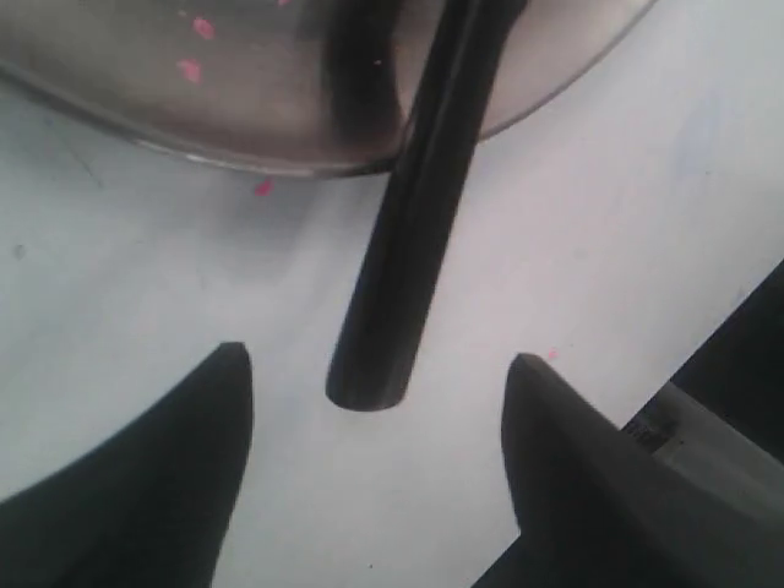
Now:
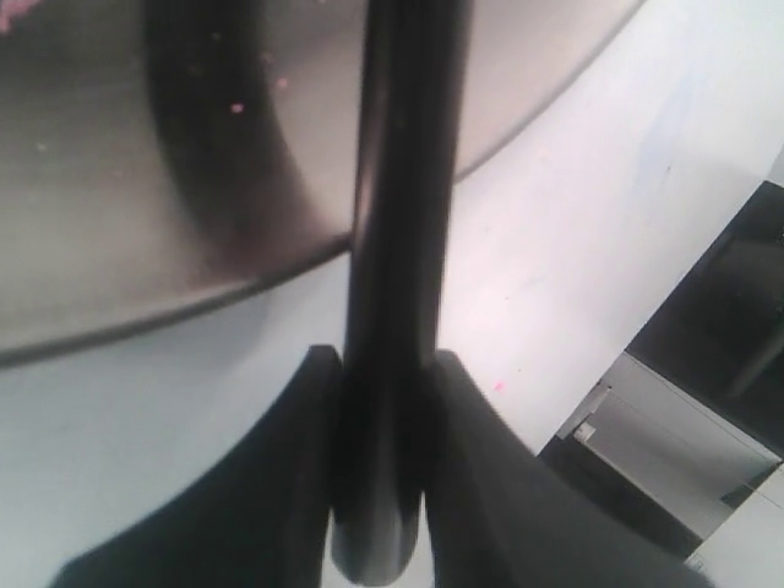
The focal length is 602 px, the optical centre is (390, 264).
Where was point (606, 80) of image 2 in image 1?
[641, 83]
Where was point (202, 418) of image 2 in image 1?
[337, 286]
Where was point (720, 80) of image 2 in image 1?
[760, 94]
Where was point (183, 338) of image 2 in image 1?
[333, 222]
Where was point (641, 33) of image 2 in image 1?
[670, 47]
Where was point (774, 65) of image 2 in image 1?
out of view
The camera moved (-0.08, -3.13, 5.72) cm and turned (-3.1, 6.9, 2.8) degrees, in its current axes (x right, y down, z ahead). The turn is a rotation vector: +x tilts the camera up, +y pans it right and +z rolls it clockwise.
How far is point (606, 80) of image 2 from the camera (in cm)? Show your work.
In image 1: (641, 83)
Lens distortion: small
With the camera's turn undone = (641, 83) rotated by (3.1, -6.9, -2.8) degrees = (554, 45)
Disparity in x = 554 - 606 = -52 px
Pixels from centre = 554 - 390 = 164 px
Depth = (focal length * move right - pixels from centre * move ahead) / disparity = (602 * (-0.08) - 164 * 5.72) / (-52) = (-48.16 - 938.08) / (-52) = -986.24 / (-52) = 19.0 cm
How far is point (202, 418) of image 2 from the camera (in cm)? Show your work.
In image 1: (337, 286)
Lens distortion: small
With the camera's turn undone = (337, 286) rotated by (3.1, -6.9, -2.8) degrees = (263, 258)
Disparity in y = 258 - 418 = -160 px
Pixels from centre = 258 - 264 = -6 px
Depth = (focal length * move down - pixels from centre * move ahead) / disparity = (602 * (-3.13) - (-6) * 5.72) / (-160) = (-1884.26 - (-34.32)) / (-160) = -1849.94 / (-160) = 11.6 cm
